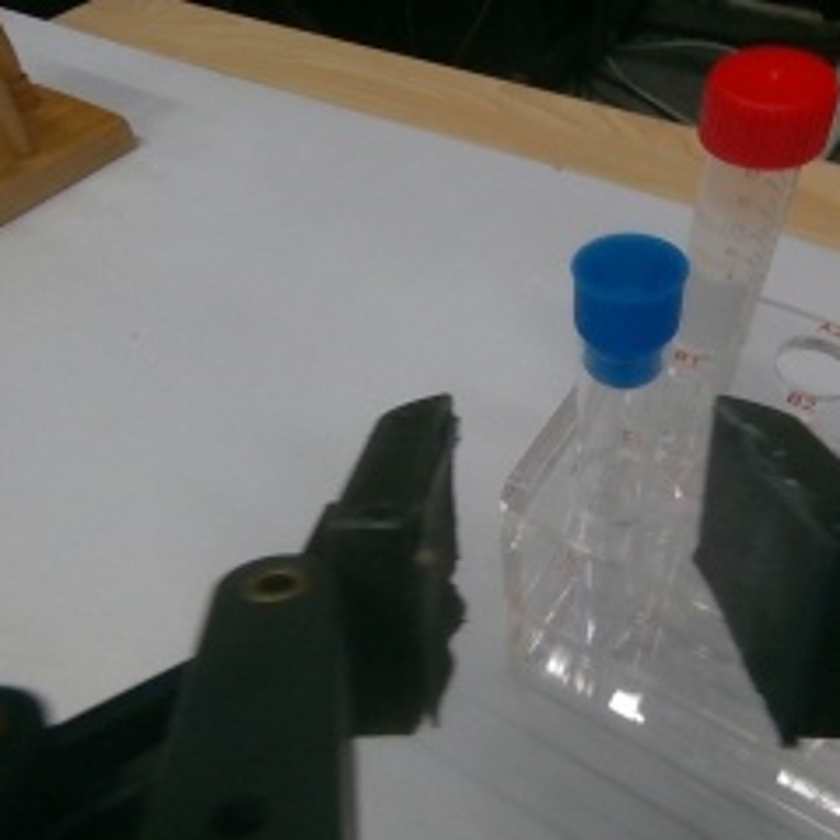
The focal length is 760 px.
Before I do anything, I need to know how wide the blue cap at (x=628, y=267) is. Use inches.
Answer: 0.6 inches.
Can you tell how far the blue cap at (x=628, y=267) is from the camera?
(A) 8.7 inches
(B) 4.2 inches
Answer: B
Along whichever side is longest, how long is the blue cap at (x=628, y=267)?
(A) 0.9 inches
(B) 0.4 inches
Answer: A
